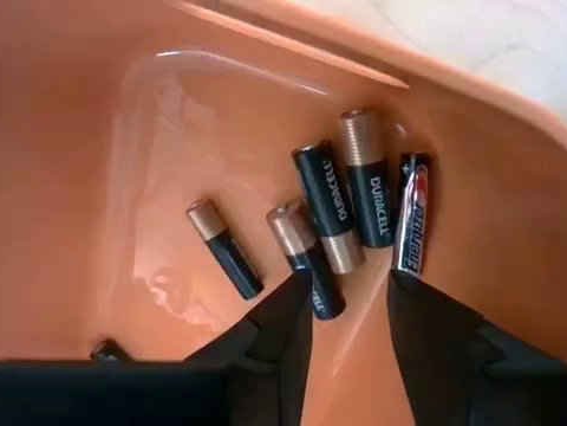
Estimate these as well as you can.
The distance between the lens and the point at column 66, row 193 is 0.15 m.
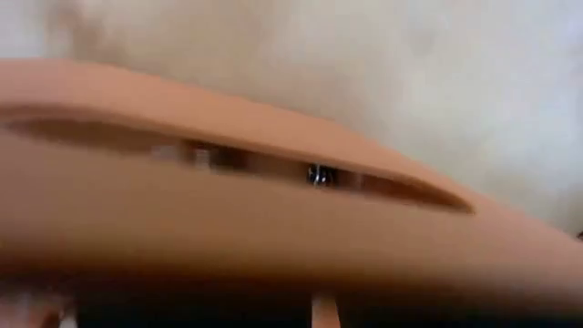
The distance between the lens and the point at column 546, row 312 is 0.04 m.
